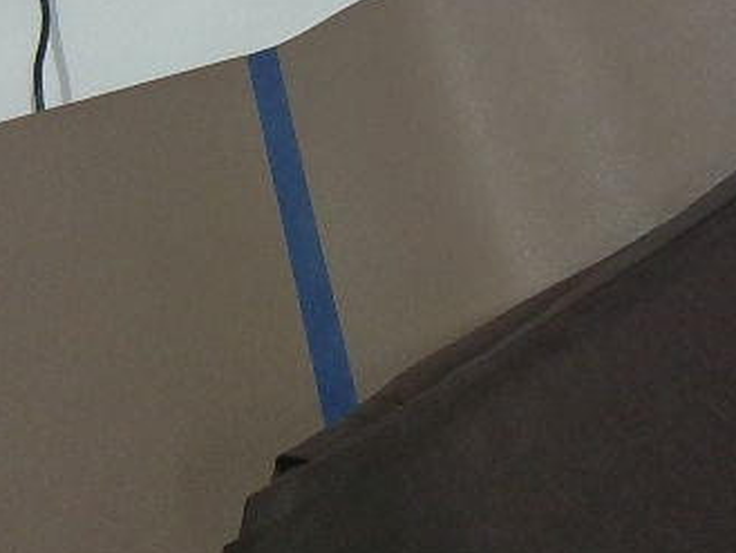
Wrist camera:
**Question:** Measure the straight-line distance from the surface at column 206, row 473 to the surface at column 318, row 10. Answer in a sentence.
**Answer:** The straight-line distance between the surface at column 206, row 473 and the surface at column 318, row 10 is 26.6 cm.

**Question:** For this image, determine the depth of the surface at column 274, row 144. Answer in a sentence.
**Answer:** From where the picture was taken, the surface at column 274, row 144 is about 32.2 cm away.

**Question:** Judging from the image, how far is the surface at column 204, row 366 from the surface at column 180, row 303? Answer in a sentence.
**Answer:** The 3D distance between the surface at column 204, row 366 and the surface at column 180, row 303 comes to 2.2 cm.

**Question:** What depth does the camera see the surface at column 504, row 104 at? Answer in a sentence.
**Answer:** The camera sees the surface at column 504, row 104 at a depth of 31.5 cm.

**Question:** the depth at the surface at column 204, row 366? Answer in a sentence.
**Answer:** From the lens, the surface at column 204, row 366 is about 29.4 cm away.

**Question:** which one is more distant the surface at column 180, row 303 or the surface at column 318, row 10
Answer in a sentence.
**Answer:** Of the surface at column 180, row 303 and the surface at column 318, row 10, the more distant from the viewpoint is the surface at column 318, row 10.

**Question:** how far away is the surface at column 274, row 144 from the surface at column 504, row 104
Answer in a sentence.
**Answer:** The distance from the surface at column 504, row 104 to the surface at column 274, row 144 is 7.2 cm.

